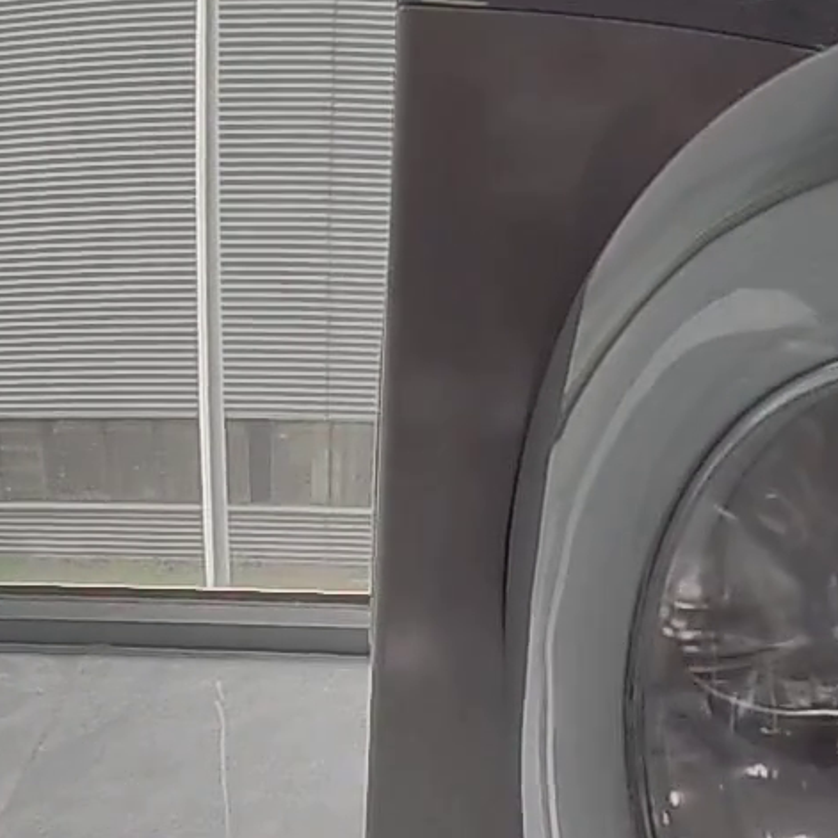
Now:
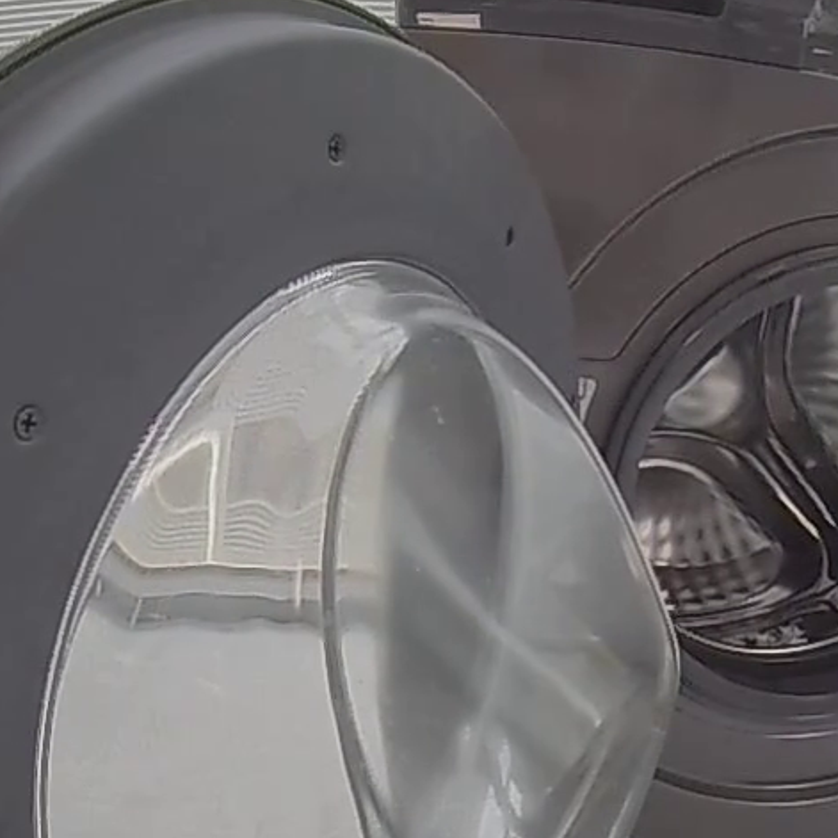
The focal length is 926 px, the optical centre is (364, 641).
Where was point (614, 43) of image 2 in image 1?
[655, 23]
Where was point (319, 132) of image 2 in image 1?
moved
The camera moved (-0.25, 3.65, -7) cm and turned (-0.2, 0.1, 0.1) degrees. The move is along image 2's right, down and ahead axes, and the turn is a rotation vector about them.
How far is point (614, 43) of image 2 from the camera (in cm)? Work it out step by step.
Match in image 1: (655, 23)
Lens distortion: too large to triangulate
Estimated depth ≈ 41.9 cm
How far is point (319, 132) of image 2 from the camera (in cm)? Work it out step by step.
Match in image 1: it moved, so can't triangulate
Estimated depth ≈ 24.1 cm
